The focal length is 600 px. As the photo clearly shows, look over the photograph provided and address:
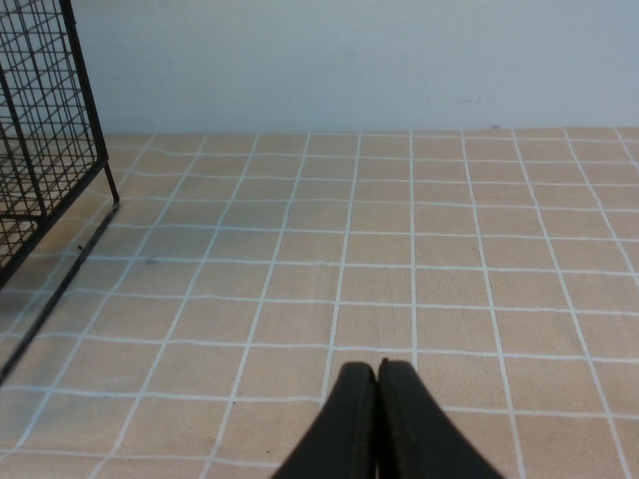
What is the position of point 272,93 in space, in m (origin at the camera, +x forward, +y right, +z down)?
(0.554, -0.042, -0.132)

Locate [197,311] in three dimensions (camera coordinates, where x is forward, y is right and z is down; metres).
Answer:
(0.367, -0.073, 0.043)

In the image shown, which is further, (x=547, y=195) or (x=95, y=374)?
(x=547, y=195)

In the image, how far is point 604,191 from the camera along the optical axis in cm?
46.6

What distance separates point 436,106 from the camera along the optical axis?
0.554 metres

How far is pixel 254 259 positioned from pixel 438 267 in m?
0.124

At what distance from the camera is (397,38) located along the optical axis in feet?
1.703

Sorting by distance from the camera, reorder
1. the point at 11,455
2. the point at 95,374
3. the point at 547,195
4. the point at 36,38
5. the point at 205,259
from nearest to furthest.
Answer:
the point at 11,455
the point at 95,374
the point at 205,259
the point at 547,195
the point at 36,38

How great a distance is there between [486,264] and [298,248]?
0.128 m

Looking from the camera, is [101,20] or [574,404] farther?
[101,20]

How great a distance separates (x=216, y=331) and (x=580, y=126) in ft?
1.324

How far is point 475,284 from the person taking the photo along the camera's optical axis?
1.244ft

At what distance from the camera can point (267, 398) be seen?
0.310 metres

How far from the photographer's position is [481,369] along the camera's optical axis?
320 mm

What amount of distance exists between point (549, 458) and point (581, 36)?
38.3cm

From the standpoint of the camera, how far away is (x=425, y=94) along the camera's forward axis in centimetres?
54.7

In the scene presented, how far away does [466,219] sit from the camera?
0.440 m

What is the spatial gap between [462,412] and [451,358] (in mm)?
37

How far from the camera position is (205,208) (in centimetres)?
46.4

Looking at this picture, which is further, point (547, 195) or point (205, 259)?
point (547, 195)

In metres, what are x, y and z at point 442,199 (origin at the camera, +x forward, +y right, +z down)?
(0.464, 0.096, -0.031)

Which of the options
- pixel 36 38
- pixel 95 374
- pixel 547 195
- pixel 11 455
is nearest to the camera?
pixel 11 455

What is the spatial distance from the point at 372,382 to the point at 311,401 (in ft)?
0.698
